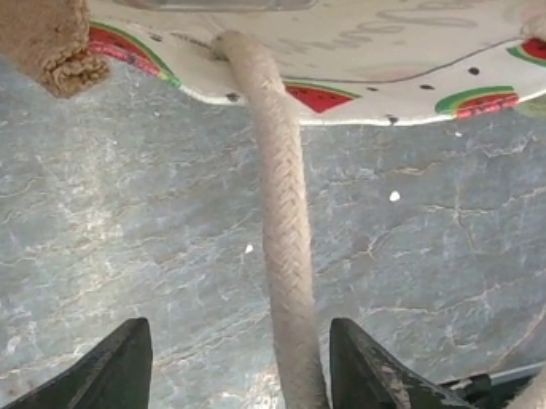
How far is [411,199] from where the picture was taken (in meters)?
0.38

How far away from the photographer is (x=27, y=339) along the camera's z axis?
28.5 cm

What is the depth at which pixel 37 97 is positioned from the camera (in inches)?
10.01

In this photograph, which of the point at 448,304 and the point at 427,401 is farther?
the point at 448,304

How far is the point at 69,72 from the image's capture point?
10.9cm

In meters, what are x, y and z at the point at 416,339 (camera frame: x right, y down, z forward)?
(0.099, 0.094, 0.427)

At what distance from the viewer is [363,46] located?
20.5cm

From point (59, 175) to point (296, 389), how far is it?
0.18 meters

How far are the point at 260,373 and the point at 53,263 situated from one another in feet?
0.48

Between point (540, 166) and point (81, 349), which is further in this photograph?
point (540, 166)

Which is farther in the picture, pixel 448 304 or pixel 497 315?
pixel 497 315

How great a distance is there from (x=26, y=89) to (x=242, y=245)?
0.13 m

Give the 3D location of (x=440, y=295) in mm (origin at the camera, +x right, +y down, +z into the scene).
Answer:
(114, 62, 425)

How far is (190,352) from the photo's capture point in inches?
13.17

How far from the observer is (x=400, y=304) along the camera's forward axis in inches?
16.03

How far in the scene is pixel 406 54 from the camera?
19.9 cm

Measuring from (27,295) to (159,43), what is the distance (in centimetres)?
18.5

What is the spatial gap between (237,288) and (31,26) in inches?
9.16

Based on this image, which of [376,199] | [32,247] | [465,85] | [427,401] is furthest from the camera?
[376,199]

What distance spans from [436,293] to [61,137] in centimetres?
27.1

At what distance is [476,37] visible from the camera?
209mm

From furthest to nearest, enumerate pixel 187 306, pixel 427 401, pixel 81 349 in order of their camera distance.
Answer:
pixel 187 306
pixel 81 349
pixel 427 401

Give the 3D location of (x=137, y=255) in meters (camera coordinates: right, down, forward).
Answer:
(-0.066, 0.025, 0.300)
